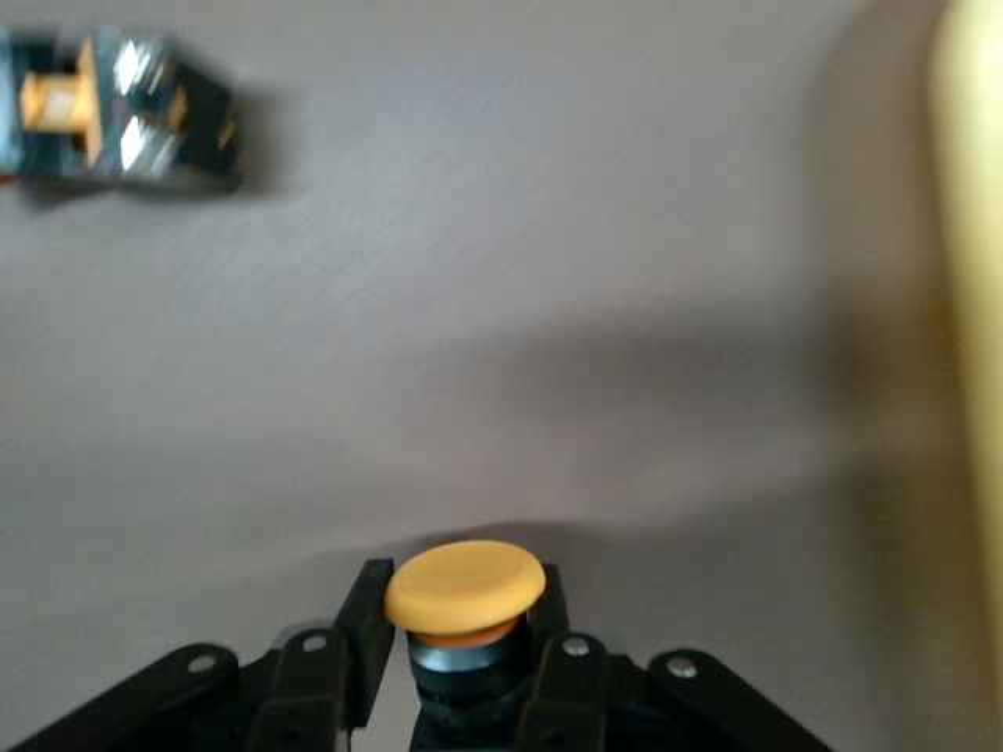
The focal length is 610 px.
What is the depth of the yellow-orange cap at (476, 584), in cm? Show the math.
Physical size ~ 3.6 cm
Endpoints: (384, 600), (542, 574)
Apparent size = sqrt((542 - 384)**2 + (600 - 574)**2) = 160 px
Depth = focal length * physical size / apparent size = 610 * 3.6 / 160 = 13.7 cm
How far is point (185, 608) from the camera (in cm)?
19.5
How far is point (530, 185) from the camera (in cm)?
16.4
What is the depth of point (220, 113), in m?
0.156
